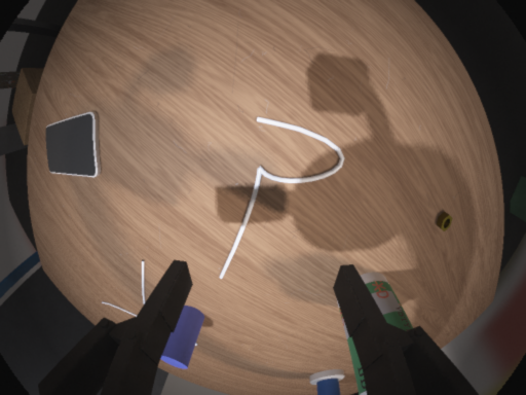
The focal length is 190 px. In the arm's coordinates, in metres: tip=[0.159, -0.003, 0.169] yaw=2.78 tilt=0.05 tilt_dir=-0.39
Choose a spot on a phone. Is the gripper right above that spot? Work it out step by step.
Phone: at (74, 146)
Going straight down, the gripper lands at: (268, 219)
Error right in the picture ≈ -0.234 m
Error up in the picture ≈ 0.079 m
Picture right, in the arm's axes = (cos(yaw), sin(yaw)) = (cos(2.78), sin(2.78)) = (-0.935, 0.354)
Picture up, in the arm's axes = (-sin(yaw), cos(yaw)) = (-0.354, -0.935)
Move = error right * picture right + error up * picture up = -0.234 * (-0.935, 0.354) + 0.079 * (-0.354, -0.935) = (0.191, -0.157) m
New position = tip + move = (0.159, -0.003) + (0.191, -0.157) = (0.350, -0.160) m
Length of the move = sqrt(0.191^2 + (-0.157)^2) = 0.247 m
Lined up (within 0.02 m)? 0.247 >= 0.02, so no
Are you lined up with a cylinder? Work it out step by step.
Cylinder: at (183, 337)
Going straight down, the gripper lands at: (268, 219)
Error right in the picture ≈ -0.096 m
Error up in the picture ≈ -0.148 m
Picture right, in the arm's axes = (cos(yaw), sin(yaw)) = (cos(2.78), sin(2.78)) = (-0.935, 0.354)
Picture up, in the arm's axes = (-sin(yaw), cos(yaw)) = (-0.354, -0.935)
Move = error right * picture right + error up * picture up = -0.096 * (-0.935, 0.354) + (-0.148) * (-0.354, -0.935) = (0.142, 0.104) m
New position = tip + move = (0.159, -0.003) + (0.142, 0.104) = (0.301, 0.101) m
Length of the move = sqrt(0.142^2 + 0.104^2) = 0.176 m
Lined up (within 0.02 m)? 0.176 >= 0.02, so no
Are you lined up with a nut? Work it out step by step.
Nut: at (442, 219)
Going straight down, the gripper lands at: (268, 219)
Error right in the picture ≈ 0.198 m
Error up in the picture ≈ 0.006 m
Picture right, in the arm's axes = (cos(yaw), sin(yaw)) = (cos(2.78), sin(2.78)) = (-0.935, 0.354)
Picture up, in the arm's axes = (-sin(yaw), cos(yaw)) = (-0.354, -0.935)
Move = error right * picture right + error up * picture up = 0.198 * (-0.935, 0.354) + 0.006 * (-0.354, -0.935) = (-0.187, 0.064) m
New position = tip + move = (0.159, -0.003) + (-0.187, 0.064) = (-0.028, 0.061) m
Length of the move = sqrt((-0.187)^2 + 0.064^2) = 0.198 m
Lined up (within 0.02 m)? 0.198 >= 0.02, so no
